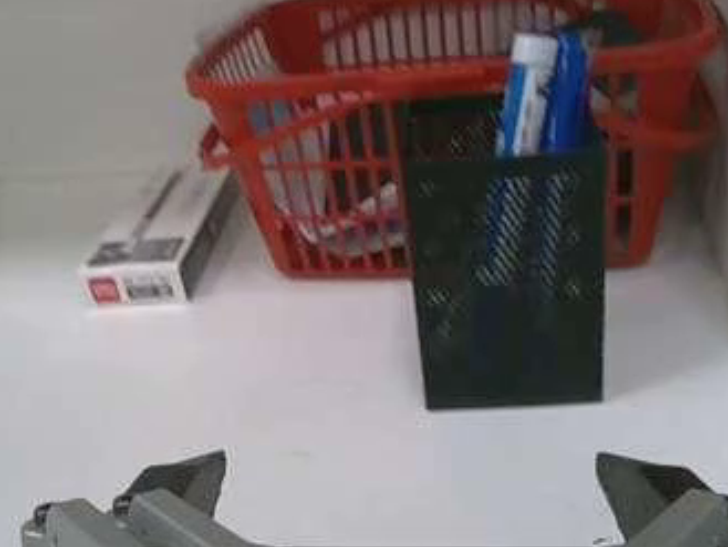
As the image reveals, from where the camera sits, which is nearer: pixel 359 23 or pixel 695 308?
pixel 695 308

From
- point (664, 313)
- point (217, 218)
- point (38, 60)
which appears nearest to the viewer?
point (664, 313)

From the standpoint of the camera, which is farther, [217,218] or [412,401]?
[217,218]

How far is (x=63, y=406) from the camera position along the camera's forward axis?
0.392 metres

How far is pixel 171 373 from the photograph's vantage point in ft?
1.327

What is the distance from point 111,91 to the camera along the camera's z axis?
60.1cm

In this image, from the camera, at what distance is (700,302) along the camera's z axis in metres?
0.398

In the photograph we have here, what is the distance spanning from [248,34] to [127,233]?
5.27 inches

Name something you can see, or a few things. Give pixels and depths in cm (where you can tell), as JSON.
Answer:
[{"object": "black mesh pen holder", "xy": [507, 284]}, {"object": "blue pen", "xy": [541, 94], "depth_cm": 33.4}, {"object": "red basket", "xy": [339, 69]}]

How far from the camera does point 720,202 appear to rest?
16.15 inches

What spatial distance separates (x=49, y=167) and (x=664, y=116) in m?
0.449

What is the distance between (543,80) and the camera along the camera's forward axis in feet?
1.095

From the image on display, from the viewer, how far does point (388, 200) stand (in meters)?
0.419

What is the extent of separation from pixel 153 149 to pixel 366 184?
0.257 metres

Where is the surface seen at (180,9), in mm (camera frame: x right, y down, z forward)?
(-120, -172, 564)

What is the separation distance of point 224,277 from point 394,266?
0.098 meters

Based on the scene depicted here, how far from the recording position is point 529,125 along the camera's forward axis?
0.333m

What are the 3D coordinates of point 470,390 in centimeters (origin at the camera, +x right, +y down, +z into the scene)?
(4.3, 4.7, 34.8)
